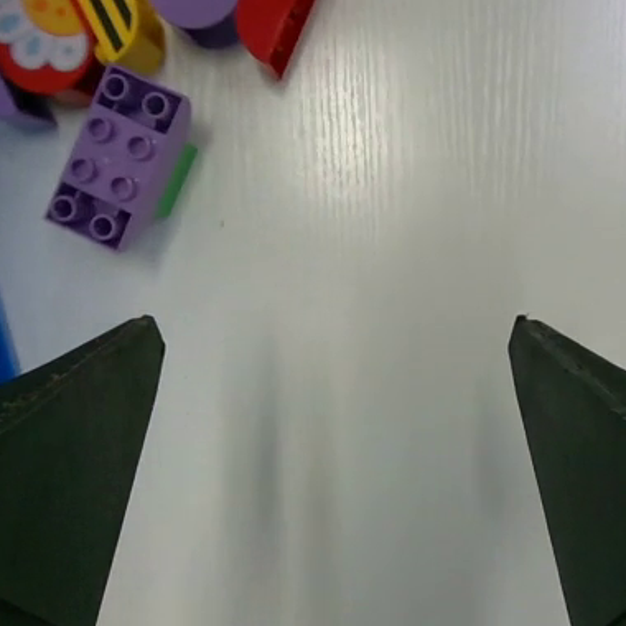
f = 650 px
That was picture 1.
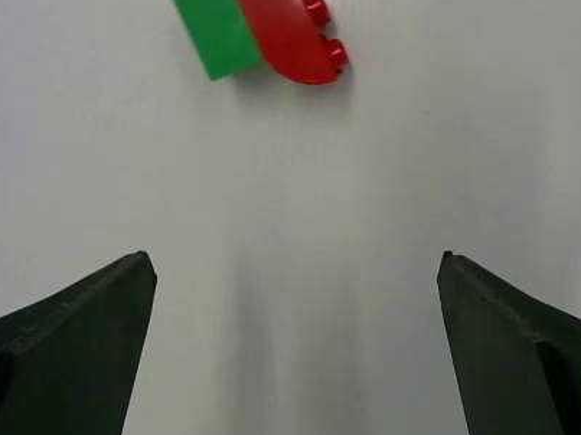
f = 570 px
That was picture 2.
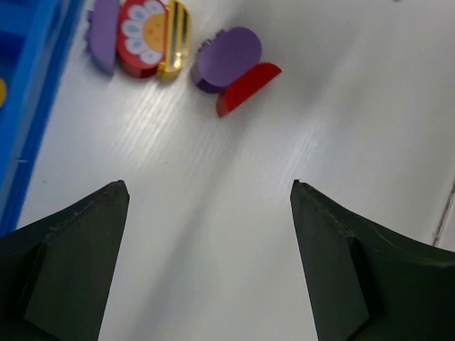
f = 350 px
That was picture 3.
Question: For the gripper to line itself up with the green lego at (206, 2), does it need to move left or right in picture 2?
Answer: Left.

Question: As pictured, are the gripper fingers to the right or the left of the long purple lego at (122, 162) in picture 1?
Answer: Right.

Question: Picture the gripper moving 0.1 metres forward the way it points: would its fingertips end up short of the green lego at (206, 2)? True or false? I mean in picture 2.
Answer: False.

